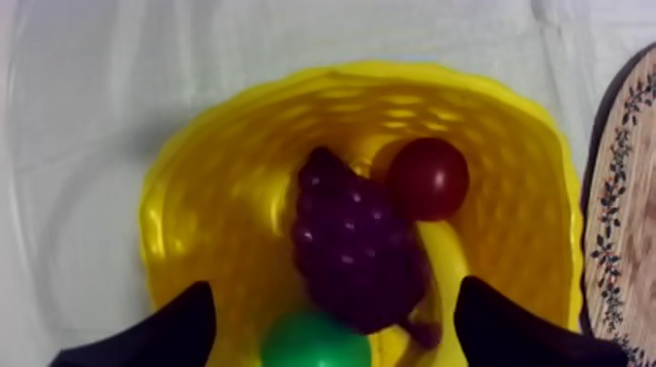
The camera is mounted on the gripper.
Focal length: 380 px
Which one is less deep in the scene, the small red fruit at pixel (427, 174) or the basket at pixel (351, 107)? The basket
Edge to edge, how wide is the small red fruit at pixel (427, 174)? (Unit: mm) About 51 millimeters
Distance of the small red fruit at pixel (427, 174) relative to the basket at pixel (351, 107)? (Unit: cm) About 6.4 centimeters
